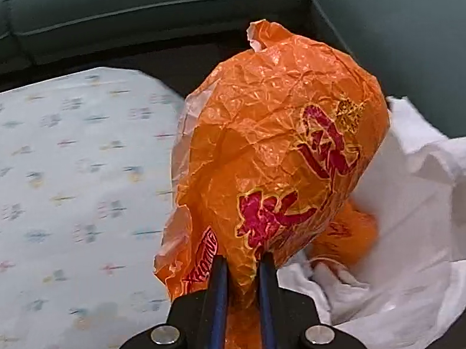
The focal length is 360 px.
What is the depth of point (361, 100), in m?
0.135
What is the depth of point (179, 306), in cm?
9.4
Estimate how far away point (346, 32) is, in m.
0.683
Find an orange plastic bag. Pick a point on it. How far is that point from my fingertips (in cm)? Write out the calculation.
Where the fingertips would meet: pixel (241, 265), depth ≈ 13.1 cm
Orange plastic bag: pixel (285, 127), depth ≈ 11.8 cm
Forward = object depth − fingertip depth = 11.8 − 13.1 = -1.3 cm
Right of the fingertips ≈ 1.4 cm
Down from the fingertips ≈ -4.9 cm
Distance = √(forward² + right² + down²) = √((-1.3)² + 1.4² + (-4.9)²) = 5.3 cm
